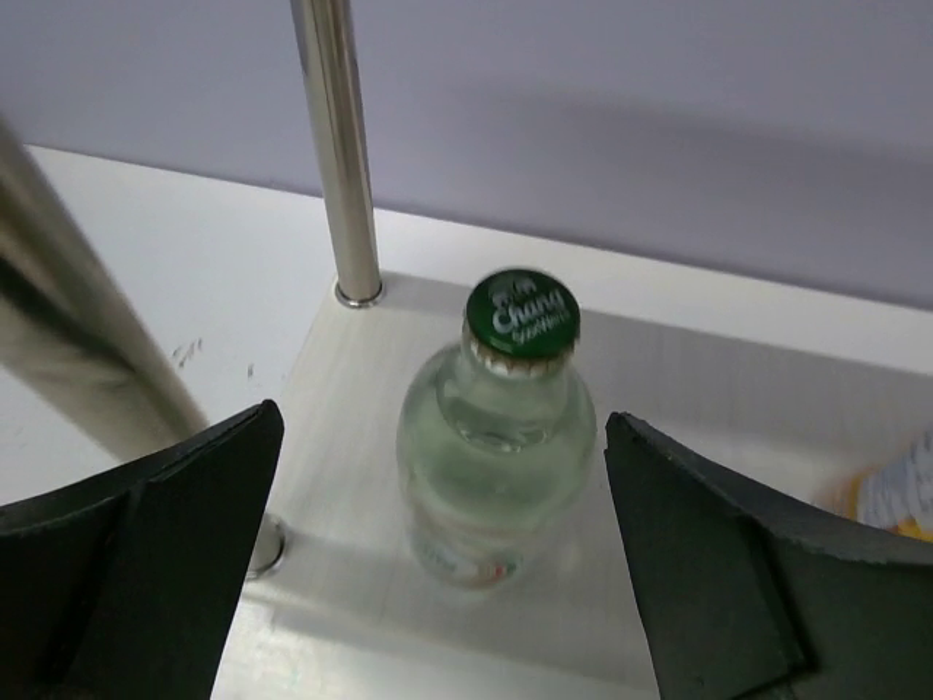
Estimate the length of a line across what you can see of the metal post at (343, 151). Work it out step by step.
True size: about 2.1 cm
Edge pixels: (319, 155), (365, 148)
Size in pixels = sqrt((365 - 319)^2 + (155 - 148)^2) = 47 px
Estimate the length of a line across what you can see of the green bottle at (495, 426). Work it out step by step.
True size: about 6.1 cm
Edge pixels: (417, 374), (582, 484)
Size in pixels = sqrt((582 - 417)^2 + (484 - 374)^2) = 198 px
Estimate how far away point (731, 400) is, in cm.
31.8
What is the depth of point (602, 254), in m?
0.46
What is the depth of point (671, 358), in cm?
33.1
